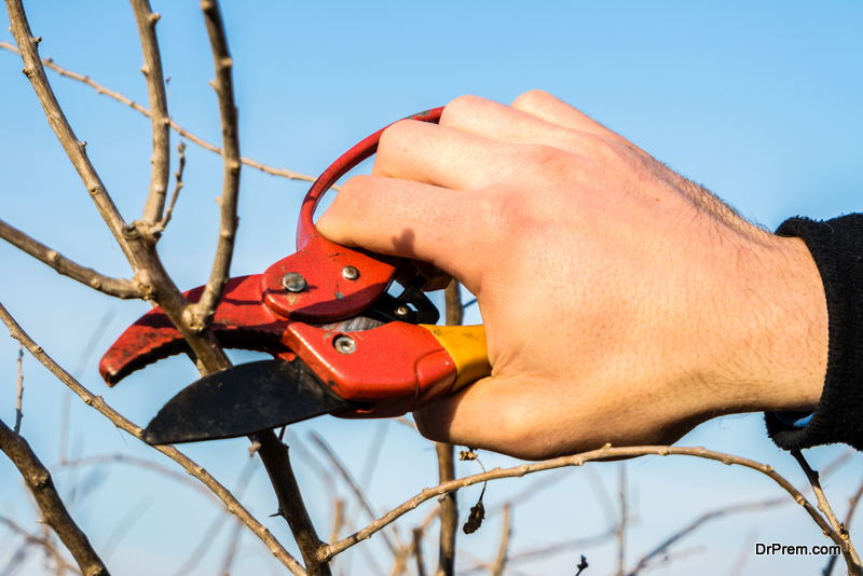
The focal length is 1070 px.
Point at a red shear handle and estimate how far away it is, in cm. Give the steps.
Pixel: (330, 261)
Opposite edges: (304, 319), (414, 114)
Apparent span = √((414 − 304)² + (319 − 114)²) = 233 px
Physical span ≈ 7.6 cm
Distance = focal length × physical span ÷ apparent span = 1070 × 7.6 ÷ 233 = 34.9 cm
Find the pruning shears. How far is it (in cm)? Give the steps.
Pixel: (310, 338)
Opposite edges: (109, 383), (481, 328)
Apparent span = √((481 − 109)² + (383 − 328)²) = 376 px
Physical span ≈ 11.5 cm
Distance = focal length × physical span ÷ apparent span = 1070 × 11.5 ÷ 376 = 32.7 cm
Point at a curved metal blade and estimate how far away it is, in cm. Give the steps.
Pixel: (245, 403)
Opposite edges: (144, 432), (357, 403)
Apparent span = √((357 − 144)² + (432 − 403)²) = 215 px
Physical span ≈ 6.0 cm
Distance = focal length × physical span ÷ apparent span = 1070 × 6.0 ÷ 215 = 29.9 cm
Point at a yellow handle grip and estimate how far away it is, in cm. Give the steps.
Pixel: (464, 352)
Opposite edges: (449, 326), (480, 378)
Apparent span = √((480 − 449)² + (378 − 326)²) = 61 px
Physical span ≈ 1.9 cm
Distance = focal length × physical span ÷ apparent span = 1070 × 1.9 ÷ 61 = 33.3 cm
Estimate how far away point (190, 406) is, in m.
0.294
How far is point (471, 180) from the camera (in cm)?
35.0
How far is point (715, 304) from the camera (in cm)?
32.6
